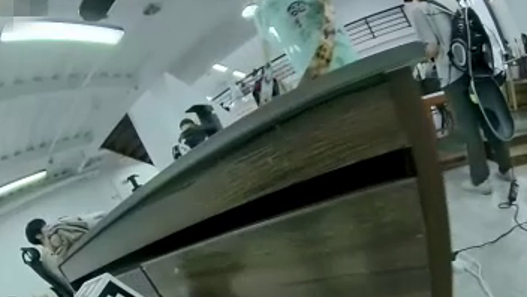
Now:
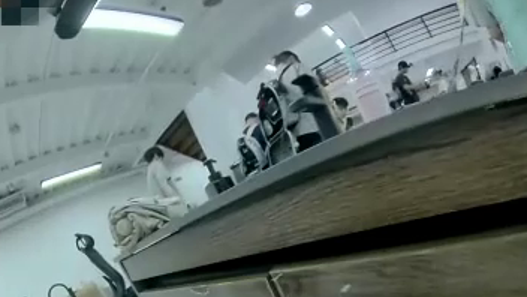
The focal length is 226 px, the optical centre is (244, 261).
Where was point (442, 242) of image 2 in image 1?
[206, 238]
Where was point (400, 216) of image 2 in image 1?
[178, 226]
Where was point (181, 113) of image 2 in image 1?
[125, 116]
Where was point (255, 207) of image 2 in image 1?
[120, 225]
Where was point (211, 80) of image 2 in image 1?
[153, 83]
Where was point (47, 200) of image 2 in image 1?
out of view
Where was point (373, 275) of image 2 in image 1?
[183, 260]
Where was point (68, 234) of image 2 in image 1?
[14, 247]
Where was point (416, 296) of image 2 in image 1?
[208, 271]
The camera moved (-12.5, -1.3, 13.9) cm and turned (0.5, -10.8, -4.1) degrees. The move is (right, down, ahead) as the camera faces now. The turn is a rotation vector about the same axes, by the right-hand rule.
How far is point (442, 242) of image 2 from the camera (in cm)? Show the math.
Match in image 1: (206, 238)
Lens distortion: too large to triangulate
Depth ≈ 12.4 cm
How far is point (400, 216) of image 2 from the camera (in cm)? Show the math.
Match in image 1: (178, 226)
Lens distortion: too large to triangulate
Depth ≈ 12.9 cm
